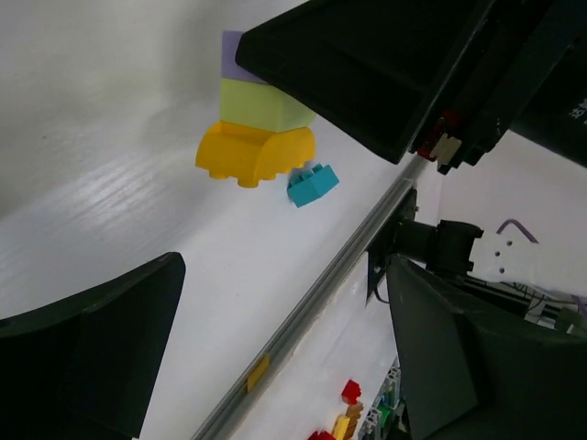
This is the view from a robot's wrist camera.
Direction to move the gripper sideways, toward the yellow lego @ x=249, y=155: left.
The sideways direction that takes the gripper toward the purple lego @ x=233, y=71 is left.
Toward the yellow lego @ x=249, y=155, the purple lego @ x=233, y=71 must move in the image in this vertical direction: down.
